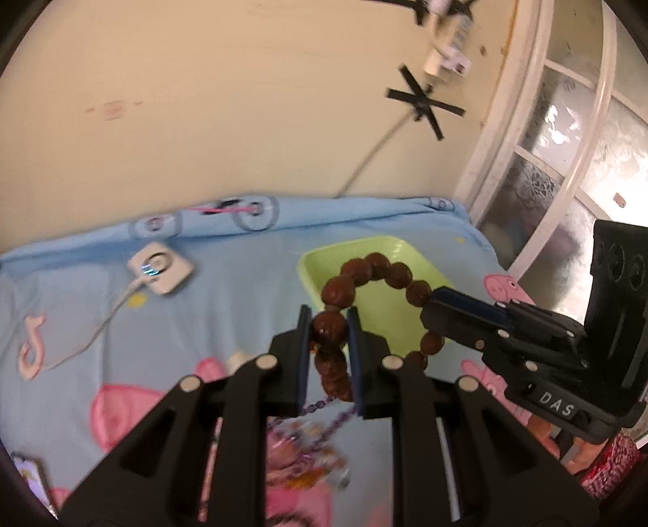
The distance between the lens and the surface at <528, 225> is 482 millimetres.
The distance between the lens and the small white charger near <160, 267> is 274 millimetres.
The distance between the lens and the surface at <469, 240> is 507 millimetres.
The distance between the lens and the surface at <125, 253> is 274 millimetres.
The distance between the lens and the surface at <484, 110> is 449 millimetres.
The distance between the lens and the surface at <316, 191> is 428 millimetres.
